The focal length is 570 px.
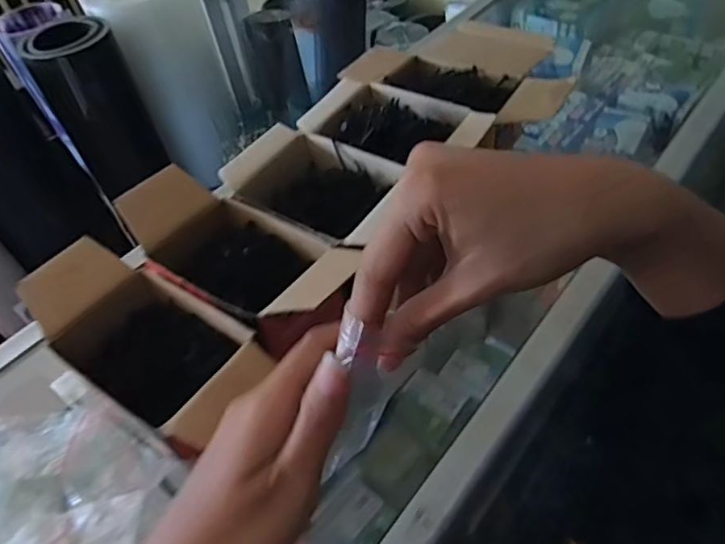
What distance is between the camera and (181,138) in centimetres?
137.7

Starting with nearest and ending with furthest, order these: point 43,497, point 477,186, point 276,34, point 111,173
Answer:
point 477,186, point 43,497, point 276,34, point 111,173

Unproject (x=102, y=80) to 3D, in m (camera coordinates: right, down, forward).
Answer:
(-0.517, -0.383, 1.176)

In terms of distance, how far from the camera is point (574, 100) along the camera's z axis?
2.476 feet

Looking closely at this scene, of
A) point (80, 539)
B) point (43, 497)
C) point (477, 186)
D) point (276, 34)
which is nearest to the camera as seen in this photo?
point (477, 186)

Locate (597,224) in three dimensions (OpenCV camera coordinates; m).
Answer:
(0.083, -0.017, 0.196)

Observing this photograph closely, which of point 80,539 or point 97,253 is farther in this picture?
point 97,253

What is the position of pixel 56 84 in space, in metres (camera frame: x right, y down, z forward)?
(-0.591, -0.363, 1.146)

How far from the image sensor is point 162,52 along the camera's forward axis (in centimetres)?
133.2

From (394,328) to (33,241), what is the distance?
1.242 metres

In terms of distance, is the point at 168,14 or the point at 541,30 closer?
the point at 541,30

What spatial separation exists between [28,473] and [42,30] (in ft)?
3.259

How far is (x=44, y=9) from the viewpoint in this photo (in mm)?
1273

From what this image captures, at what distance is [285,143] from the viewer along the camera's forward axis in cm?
51.0

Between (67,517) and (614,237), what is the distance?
37.8 cm

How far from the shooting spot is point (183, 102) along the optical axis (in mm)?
1379

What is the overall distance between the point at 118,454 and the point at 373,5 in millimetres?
1166

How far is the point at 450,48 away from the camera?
67.0 centimetres

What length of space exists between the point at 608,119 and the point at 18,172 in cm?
113.3

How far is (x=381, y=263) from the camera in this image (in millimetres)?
213

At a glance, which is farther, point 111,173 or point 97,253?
point 111,173

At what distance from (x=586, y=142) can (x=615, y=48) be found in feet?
1.163

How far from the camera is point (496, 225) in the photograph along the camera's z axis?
19.7 cm
